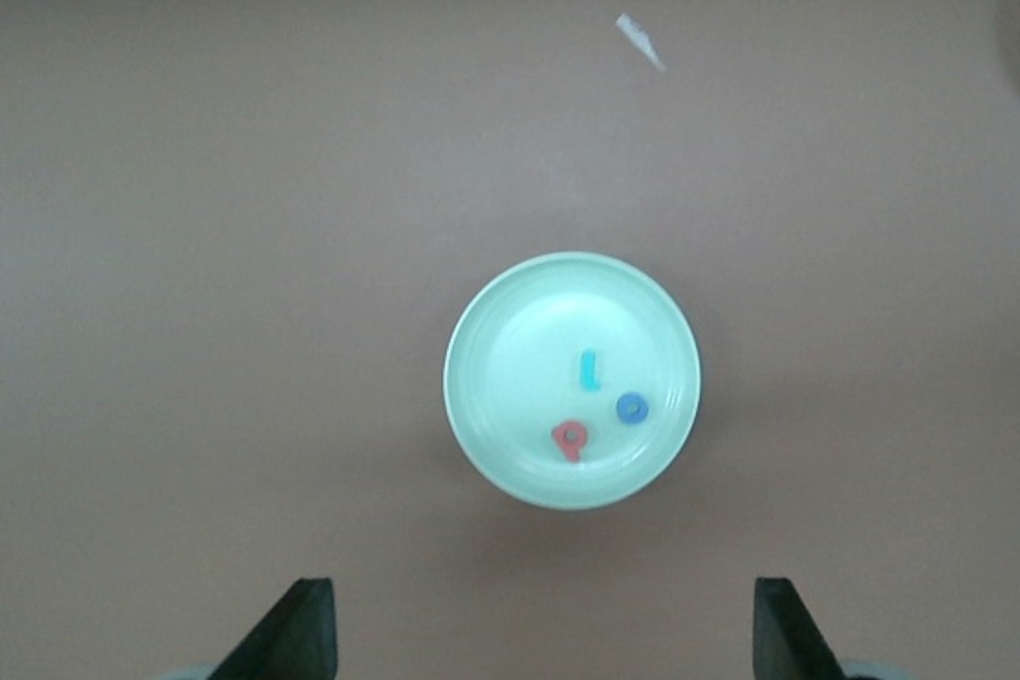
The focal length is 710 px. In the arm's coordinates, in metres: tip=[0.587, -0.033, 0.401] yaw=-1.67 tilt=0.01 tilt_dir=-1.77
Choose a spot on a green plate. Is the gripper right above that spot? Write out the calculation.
Green plate: at (572, 371)
Spot straight below the gripper: (572, 357)
Offset right in the image ≈ -0.001 m
Offset up in the image ≈ -0.011 m
Image right, in the arm's axes = (cos(yaw), sin(yaw)) = (cos(-1.67), sin(-1.67)) = (-0.099, -0.995)
Image up, in the arm's axes = (-sin(yaw), cos(yaw)) = (0.995, -0.099)
Move = offset right · image right + offset up · image up = -0.001 · (-0.099, -0.995) + (-0.011) · (0.995, -0.099) = (-0.011, 0.002) m
New position = tip + move = (0.587, -0.033) + (-0.011, 0.002) = (0.576, -0.031) m
Distance to move = √((-0.011)² + 0.002²) = 0.011 m
Lined up (within 0.02 m)? 0.011 < 0.02, so yes
